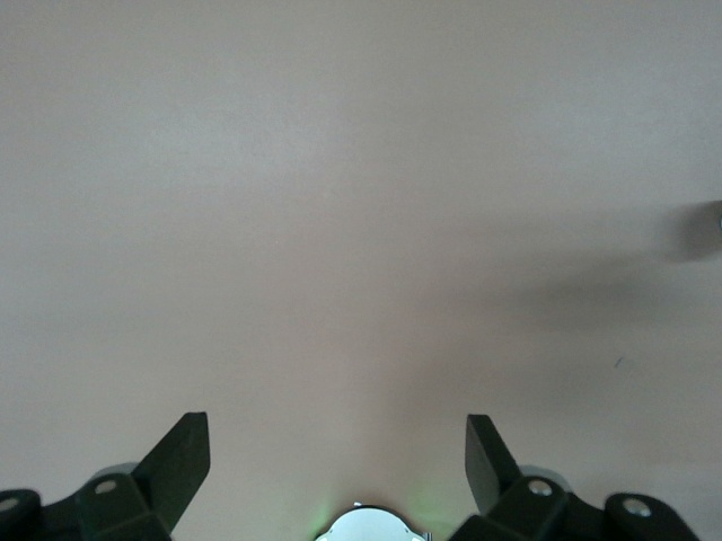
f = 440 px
So which is further, the point at (x=89, y=523) or the point at (x=331, y=131)? Answer: point at (x=331, y=131)
i need the depth for the point at (x=140, y=334)
In inches, please. Digits only. Answer: 25.9
How far from the camera would you say the point at (x=494, y=45) is (inches)? Digits only. Answer: 21.7
depth from camera for the point at (x=50, y=364)
In inches, please. Digits only. Answer: 26.6
Along the viewing direction, how far away is the point at (x=209, y=215) (inches)? Digits only. Answer: 24.2
What is the depth value of the point at (x=296, y=81) (inches)? Digits only. Answer: 22.5
